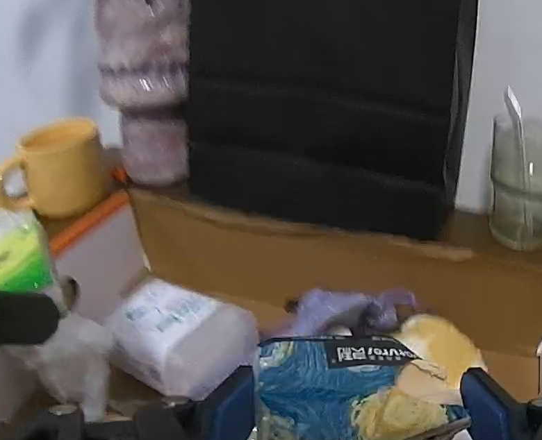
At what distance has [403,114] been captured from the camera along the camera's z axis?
1.313 feet

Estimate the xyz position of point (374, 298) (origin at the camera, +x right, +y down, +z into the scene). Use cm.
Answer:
(6.2, 4.8, 30.6)

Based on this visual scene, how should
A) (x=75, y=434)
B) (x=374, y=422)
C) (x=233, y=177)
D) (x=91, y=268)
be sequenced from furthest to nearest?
(x=233, y=177) → (x=91, y=268) → (x=374, y=422) → (x=75, y=434)

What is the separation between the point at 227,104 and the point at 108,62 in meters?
0.153

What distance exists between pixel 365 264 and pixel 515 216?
19.5 cm

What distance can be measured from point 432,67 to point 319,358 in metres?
0.294

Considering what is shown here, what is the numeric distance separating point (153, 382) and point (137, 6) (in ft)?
1.215

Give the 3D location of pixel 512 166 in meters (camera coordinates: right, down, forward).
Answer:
(0.220, -0.052, 0.438)

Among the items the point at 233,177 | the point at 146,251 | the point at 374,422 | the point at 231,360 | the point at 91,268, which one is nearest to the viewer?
the point at 374,422

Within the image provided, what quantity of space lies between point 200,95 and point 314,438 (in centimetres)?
41.1

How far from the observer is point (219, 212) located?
1.232 feet

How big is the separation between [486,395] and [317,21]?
1.200 ft

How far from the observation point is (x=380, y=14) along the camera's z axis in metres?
0.377

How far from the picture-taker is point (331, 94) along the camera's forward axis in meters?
0.427

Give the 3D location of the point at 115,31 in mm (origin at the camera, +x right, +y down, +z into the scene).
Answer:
(-168, -196, 500)

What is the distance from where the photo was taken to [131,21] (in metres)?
0.489

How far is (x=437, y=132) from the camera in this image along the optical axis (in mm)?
390

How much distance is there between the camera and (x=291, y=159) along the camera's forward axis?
47.1cm

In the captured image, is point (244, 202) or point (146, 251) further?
point (244, 202)

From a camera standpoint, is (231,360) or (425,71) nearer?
(231,360)

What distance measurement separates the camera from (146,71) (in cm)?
51.4

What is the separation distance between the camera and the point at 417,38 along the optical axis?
1.207 feet

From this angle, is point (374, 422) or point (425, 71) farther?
point (425, 71)
